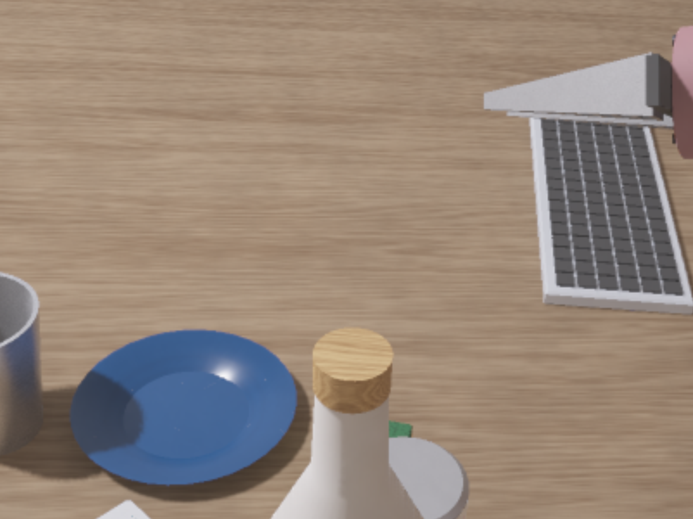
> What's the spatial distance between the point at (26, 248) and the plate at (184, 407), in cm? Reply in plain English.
Looks like 25.1 cm.
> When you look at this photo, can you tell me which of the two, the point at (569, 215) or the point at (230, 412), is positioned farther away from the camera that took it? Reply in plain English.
The more distant is the point at (569, 215).
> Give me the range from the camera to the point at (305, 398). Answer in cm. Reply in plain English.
It's 80.6 cm away.
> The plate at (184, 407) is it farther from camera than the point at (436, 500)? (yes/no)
yes
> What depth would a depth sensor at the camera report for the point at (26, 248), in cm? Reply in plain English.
Approximately 95.1 cm.
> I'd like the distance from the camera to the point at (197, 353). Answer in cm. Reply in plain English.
Roughly 82.9 cm from the viewpoint.
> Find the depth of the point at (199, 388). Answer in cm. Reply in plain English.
Roughly 80.8 cm.
